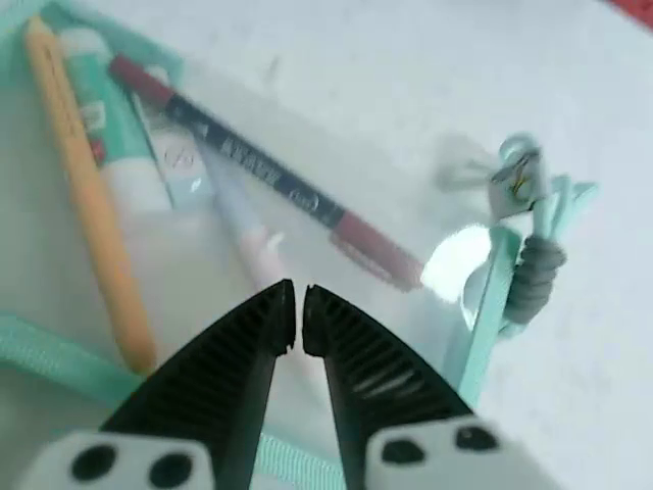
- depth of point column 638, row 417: 10 in
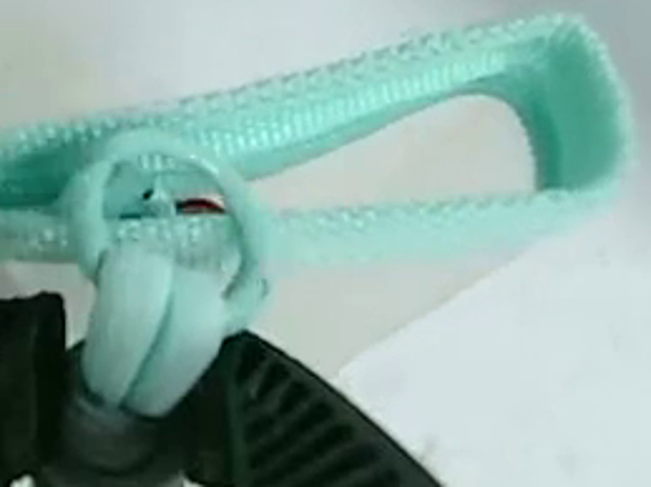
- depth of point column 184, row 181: 5 in
